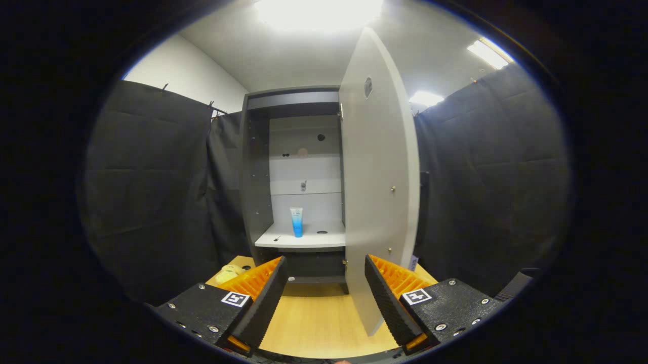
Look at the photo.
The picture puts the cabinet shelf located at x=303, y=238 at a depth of 58 cm.
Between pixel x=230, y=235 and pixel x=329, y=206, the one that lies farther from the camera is pixel x=230, y=235.
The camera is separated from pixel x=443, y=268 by 81 cm.
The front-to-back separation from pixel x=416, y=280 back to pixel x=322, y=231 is 56 cm.
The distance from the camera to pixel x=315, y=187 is 79 cm.
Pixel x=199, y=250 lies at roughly 83 cm from the camera.
